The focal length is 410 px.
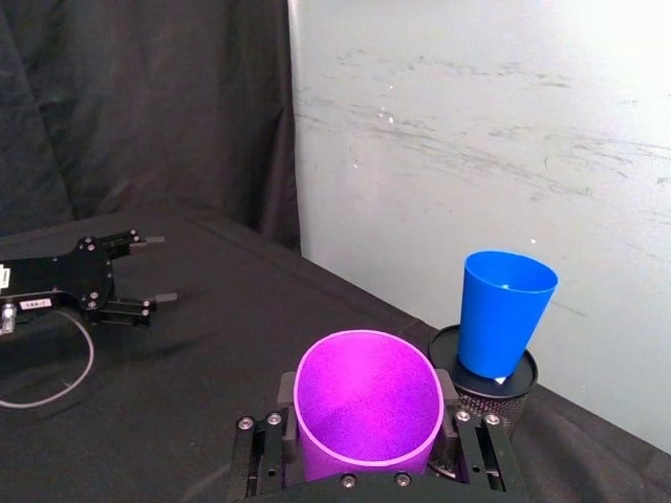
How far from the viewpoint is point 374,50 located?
781mm

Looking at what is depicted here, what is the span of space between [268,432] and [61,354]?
1.341ft

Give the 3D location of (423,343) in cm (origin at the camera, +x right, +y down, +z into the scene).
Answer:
(10.4, 10.7, 48.6)

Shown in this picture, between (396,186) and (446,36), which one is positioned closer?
(446,36)

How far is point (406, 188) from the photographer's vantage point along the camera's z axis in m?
0.822

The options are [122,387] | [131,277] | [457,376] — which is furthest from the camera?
[131,277]

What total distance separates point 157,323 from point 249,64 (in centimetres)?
60.8

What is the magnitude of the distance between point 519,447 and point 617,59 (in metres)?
0.485

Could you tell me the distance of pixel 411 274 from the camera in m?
0.881

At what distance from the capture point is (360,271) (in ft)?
3.281

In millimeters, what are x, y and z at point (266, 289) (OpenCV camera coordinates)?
(-95, 53, 575)

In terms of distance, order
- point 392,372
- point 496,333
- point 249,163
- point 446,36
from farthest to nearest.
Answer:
point 249,163 > point 446,36 > point 496,333 > point 392,372

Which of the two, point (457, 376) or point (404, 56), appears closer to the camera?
point (457, 376)

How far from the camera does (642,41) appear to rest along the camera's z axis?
495mm

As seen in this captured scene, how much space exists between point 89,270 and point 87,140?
455mm

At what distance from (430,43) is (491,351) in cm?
58.6

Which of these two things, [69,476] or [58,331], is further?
[58,331]

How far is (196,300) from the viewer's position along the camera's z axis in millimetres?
545

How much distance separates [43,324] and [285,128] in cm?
66.4

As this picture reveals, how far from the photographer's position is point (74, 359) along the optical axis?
0.432 metres

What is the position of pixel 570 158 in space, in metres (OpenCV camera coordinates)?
(0.339, -0.134, 0.589)

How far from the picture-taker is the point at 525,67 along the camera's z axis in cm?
59.7

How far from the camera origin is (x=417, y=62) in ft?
2.370
